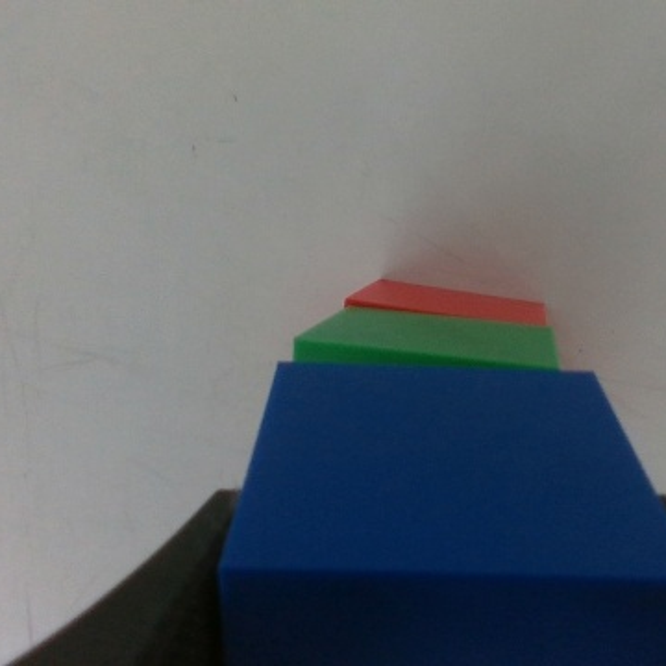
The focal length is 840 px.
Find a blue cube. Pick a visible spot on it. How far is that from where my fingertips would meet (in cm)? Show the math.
Where the fingertips would meet: at (438, 554), depth: about 11.9 cm
Blue cube: at (452, 535), depth: about 10.4 cm
Forward = object depth - fingertip depth = 10.4 - 11.9 = -1.5 cm
Right of the fingertips: about 0.1 cm
Down from the fingertips: about -0.6 cm
Total distance = sqrt(forward^2 + right^2 + down^2) = sqrt((-1.5)^2 + 0.1^2 + (-0.6)^2) = 1.6 cm
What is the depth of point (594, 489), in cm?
11.5
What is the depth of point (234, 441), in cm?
27.4
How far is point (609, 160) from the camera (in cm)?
24.2
